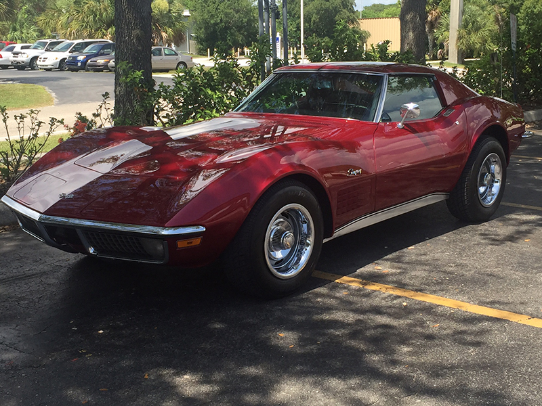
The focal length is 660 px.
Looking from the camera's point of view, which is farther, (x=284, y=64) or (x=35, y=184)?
(x=284, y=64)

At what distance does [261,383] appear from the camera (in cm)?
328

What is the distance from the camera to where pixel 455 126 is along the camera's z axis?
575cm

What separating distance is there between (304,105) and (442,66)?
8.30m

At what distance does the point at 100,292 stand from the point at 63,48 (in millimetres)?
33207

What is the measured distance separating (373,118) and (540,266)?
169 cm

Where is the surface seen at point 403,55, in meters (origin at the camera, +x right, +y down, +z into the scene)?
(2.23, -2.49, 11.09)

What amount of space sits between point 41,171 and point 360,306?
244 centimetres

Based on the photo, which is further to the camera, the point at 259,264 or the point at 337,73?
the point at 337,73

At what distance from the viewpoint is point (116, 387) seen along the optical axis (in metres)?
3.26

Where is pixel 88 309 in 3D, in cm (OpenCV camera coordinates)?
(-118, 69, 427)

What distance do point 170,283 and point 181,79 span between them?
4.16 metres

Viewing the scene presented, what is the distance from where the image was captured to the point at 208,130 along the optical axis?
506cm

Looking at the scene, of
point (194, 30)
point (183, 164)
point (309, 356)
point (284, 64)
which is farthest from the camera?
point (194, 30)

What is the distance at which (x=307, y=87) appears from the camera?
5566mm

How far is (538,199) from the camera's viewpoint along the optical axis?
23.2 ft

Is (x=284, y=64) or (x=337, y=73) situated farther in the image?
(x=284, y=64)

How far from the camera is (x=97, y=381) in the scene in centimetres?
332

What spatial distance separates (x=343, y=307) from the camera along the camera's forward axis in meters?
4.25

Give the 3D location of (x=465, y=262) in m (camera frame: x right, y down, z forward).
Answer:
(1.50, 0.46, 5.11)

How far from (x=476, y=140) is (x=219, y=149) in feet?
9.01

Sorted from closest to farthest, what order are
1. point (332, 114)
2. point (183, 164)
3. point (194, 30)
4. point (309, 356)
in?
point (309, 356)
point (183, 164)
point (332, 114)
point (194, 30)

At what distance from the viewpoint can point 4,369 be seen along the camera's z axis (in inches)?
137
